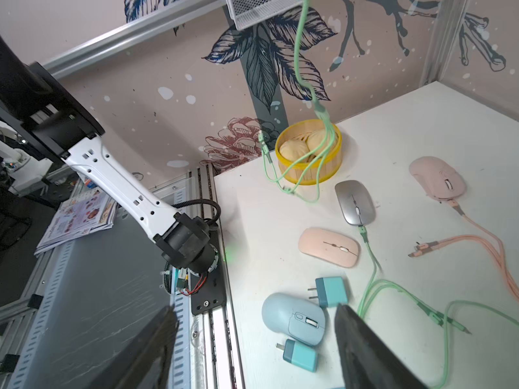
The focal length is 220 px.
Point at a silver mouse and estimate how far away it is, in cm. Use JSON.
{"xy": [356, 204], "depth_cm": 44.8}
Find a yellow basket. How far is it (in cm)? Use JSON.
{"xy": [299, 130], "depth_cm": 58.2}
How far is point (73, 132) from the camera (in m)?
0.35
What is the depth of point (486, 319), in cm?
31.0
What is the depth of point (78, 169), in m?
0.35
